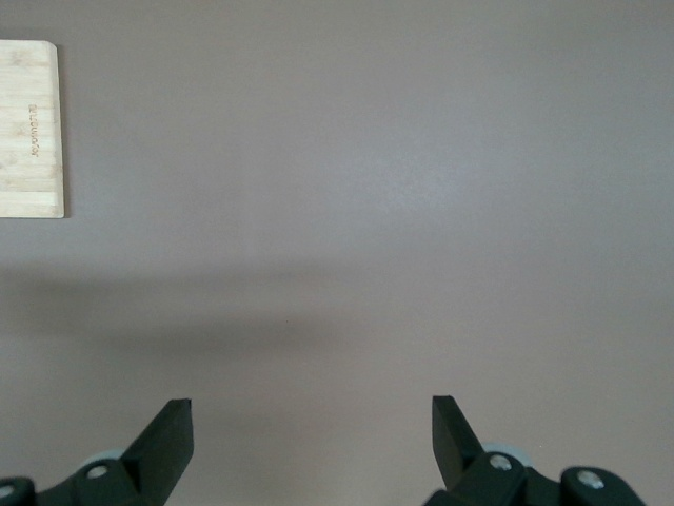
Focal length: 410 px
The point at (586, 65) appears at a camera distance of 559 millimeters.
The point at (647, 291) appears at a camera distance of 585 millimeters.
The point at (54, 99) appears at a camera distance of 564 millimeters.
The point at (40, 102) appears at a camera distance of 561 millimeters.
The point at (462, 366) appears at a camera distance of 598 millimeters.
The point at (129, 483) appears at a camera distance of 102 millimeters.
